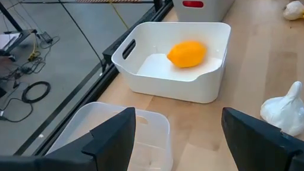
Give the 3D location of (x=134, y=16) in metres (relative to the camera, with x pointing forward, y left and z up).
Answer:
(2.592, 0.227, 0.923)

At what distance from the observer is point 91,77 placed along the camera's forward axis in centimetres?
188.6

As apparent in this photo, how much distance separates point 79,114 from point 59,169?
0.246m

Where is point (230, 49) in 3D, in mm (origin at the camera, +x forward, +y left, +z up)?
(416, -173, 80)

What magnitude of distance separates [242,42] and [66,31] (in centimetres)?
280.5

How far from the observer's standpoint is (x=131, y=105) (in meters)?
0.371

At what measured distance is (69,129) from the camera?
0.265 metres

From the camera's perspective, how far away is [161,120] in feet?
0.797

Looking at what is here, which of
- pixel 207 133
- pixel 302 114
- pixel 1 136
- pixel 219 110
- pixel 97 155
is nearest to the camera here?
pixel 97 155

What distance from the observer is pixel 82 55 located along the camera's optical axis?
7.230ft

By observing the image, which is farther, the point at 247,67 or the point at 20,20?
the point at 20,20

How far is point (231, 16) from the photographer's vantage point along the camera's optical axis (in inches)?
19.95

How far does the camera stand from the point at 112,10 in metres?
2.936

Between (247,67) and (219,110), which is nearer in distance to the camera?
(219,110)

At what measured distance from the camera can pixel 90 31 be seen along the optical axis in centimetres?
260.9

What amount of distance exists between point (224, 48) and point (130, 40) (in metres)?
0.191

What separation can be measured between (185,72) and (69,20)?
10.140 feet
